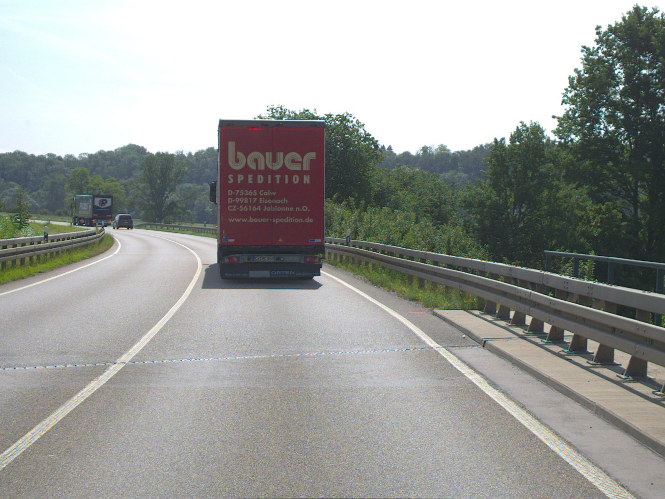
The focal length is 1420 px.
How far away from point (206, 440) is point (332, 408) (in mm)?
1948

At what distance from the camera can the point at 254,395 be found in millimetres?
12635

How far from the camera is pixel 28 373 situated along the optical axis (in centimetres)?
1432

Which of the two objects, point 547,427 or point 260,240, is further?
point 260,240

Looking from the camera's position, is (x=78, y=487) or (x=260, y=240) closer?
(x=78, y=487)

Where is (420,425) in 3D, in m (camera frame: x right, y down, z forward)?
(0.67, 1.34, 10.92)

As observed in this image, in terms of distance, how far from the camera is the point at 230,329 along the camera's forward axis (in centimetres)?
1958

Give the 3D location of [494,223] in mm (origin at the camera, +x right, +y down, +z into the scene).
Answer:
(8706, -1363, 76681)

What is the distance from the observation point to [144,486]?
827 cm

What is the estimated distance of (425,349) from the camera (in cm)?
1716

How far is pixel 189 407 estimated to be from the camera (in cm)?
1170

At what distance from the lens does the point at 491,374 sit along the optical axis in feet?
47.2

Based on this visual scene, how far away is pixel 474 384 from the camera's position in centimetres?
1350

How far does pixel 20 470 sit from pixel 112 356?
7193mm

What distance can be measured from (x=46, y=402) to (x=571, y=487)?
5.34 meters

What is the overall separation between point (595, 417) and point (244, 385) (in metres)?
3.60

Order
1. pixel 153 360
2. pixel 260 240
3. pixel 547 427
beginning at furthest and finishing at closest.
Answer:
pixel 260 240
pixel 153 360
pixel 547 427

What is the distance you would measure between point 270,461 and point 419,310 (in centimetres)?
1513

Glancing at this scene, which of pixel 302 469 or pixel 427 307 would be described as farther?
pixel 427 307

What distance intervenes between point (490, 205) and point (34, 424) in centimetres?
6716

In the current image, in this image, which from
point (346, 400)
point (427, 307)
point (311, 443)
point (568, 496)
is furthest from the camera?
point (427, 307)

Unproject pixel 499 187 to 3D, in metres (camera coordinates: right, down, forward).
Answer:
(8.93, -3.31, 76.28)

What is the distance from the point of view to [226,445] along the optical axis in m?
9.84
